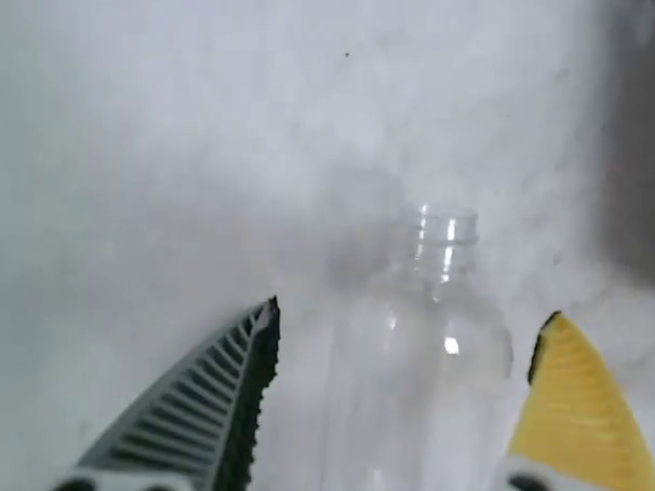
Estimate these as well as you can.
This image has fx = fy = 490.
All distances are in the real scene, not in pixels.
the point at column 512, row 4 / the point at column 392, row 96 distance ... 37 millimetres
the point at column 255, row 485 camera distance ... 148 millimetres
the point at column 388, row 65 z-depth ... 128 millimetres
